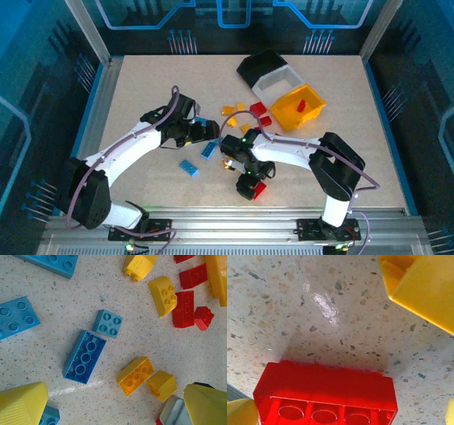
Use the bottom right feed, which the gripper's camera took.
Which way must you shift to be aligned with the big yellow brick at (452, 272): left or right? right
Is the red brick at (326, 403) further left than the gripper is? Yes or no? Yes
